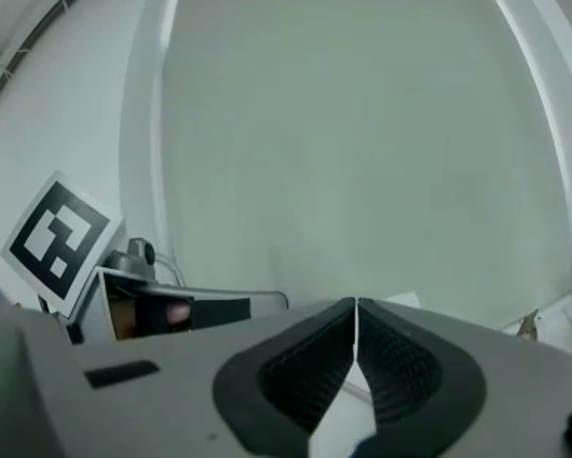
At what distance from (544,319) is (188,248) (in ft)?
4.564

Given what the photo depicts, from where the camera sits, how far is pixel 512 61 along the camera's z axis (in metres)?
0.434

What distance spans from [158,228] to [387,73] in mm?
992

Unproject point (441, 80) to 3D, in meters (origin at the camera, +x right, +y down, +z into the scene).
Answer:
(0.521, -0.521, 0.543)

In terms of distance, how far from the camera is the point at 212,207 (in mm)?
791

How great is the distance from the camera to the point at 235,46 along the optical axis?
0.720m

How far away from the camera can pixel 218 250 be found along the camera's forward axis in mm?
799

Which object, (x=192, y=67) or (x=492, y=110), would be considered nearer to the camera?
(x=492, y=110)

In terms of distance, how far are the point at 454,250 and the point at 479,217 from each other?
14.8cm

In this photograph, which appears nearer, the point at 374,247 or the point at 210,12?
the point at 374,247

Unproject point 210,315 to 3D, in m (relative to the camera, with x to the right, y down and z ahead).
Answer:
(-0.050, 0.056, 0.148)

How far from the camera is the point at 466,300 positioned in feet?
2.007

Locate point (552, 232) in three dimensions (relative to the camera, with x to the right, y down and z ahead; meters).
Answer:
(1.011, 0.071, 0.486)

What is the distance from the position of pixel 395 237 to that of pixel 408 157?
266 millimetres

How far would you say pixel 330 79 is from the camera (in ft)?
2.113

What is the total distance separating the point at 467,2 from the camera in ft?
1.447

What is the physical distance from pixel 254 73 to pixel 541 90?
1190 mm

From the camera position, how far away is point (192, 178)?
802 mm

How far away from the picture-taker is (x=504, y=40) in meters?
0.425

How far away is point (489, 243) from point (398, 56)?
760 millimetres
